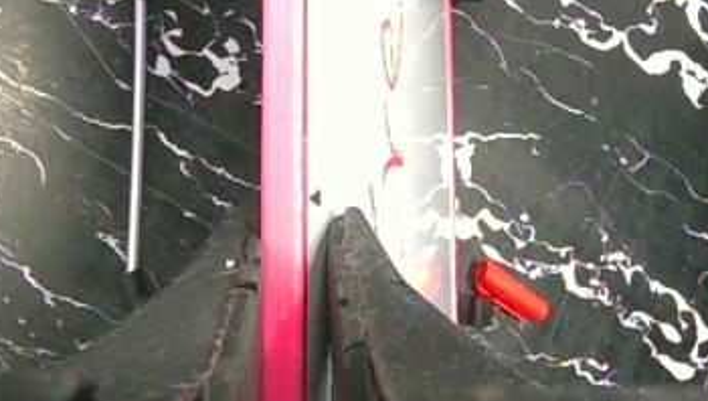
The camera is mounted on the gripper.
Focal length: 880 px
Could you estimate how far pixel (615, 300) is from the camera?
47.7 centimetres

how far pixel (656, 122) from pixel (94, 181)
31.1 centimetres

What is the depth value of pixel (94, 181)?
36.6 centimetres

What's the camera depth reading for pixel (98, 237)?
36.5 centimetres

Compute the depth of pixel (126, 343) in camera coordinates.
8.7 centimetres

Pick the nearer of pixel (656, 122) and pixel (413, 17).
Pixel (413, 17)

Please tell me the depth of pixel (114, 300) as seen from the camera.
36.7 centimetres

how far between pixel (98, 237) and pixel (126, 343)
29.1 centimetres

